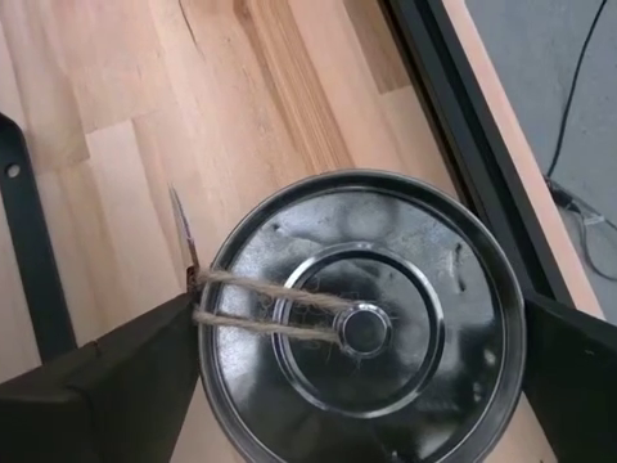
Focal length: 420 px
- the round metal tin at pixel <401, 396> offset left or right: right: 0.5 in
